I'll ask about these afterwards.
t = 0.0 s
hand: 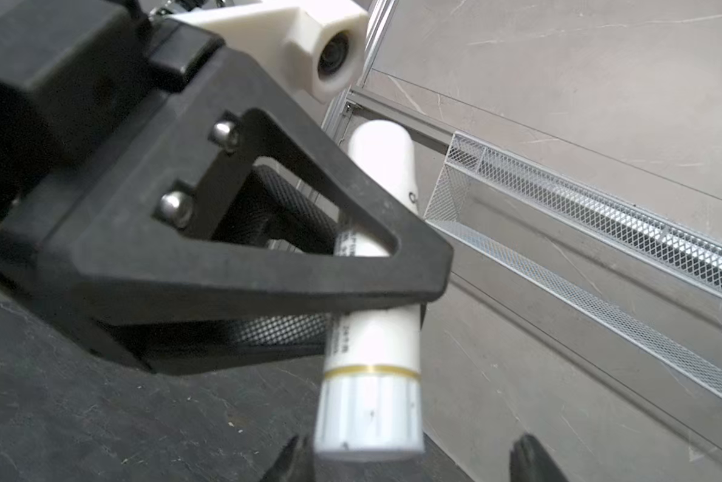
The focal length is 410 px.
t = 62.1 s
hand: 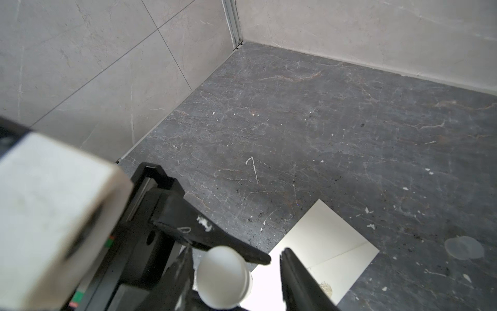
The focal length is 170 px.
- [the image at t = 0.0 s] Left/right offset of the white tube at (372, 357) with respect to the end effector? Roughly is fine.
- left by 1 cm
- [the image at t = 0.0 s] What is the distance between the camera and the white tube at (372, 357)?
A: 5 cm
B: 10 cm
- B
